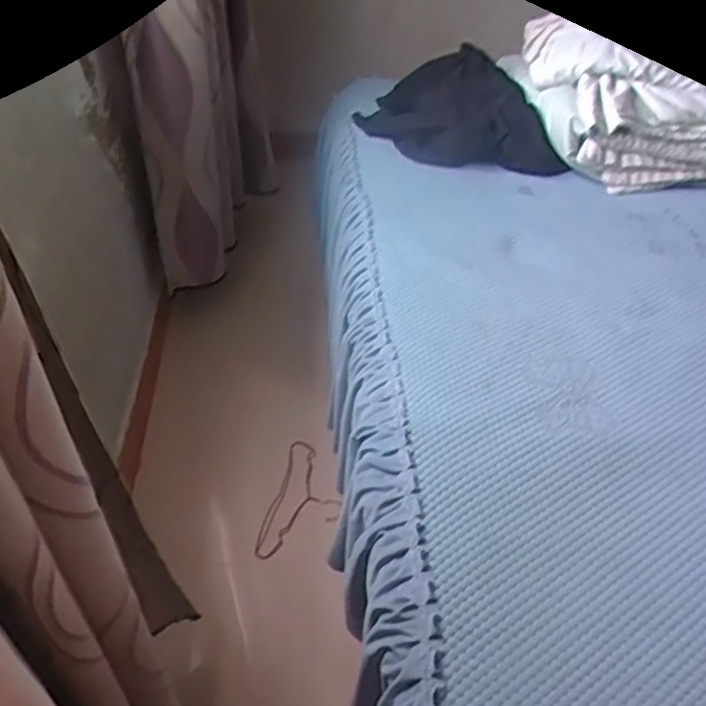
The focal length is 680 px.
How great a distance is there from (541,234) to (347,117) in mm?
503

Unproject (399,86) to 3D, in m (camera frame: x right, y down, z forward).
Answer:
(0.095, -0.545, 1.386)

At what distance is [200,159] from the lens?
1.397 metres

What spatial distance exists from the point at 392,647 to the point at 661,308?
1.880 ft

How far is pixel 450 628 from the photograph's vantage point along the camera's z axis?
651 millimetres

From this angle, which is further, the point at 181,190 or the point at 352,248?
the point at 181,190

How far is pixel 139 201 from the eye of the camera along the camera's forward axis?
1.416 meters

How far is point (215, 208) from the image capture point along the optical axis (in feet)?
4.941

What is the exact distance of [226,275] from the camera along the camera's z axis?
167.3 cm

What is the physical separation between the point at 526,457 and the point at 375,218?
1.642ft

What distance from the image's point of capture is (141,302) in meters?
1.454

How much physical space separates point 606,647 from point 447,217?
0.706 meters

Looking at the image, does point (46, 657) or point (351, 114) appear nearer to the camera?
point (46, 657)

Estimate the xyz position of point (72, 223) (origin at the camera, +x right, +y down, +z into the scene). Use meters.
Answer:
(-0.455, -0.209, 1.097)

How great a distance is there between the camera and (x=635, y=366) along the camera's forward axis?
2.843ft

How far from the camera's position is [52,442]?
0.503 metres

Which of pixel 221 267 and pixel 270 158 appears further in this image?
pixel 270 158

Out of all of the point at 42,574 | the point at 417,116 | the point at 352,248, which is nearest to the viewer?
the point at 42,574

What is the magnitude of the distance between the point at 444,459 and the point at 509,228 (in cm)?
49.0

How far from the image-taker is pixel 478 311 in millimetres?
951

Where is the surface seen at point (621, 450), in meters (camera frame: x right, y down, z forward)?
(0.311, 0.113, 0.785)

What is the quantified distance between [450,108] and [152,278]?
28.91 inches

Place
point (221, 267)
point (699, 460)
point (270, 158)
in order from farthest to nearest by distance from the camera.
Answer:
point (270, 158), point (221, 267), point (699, 460)
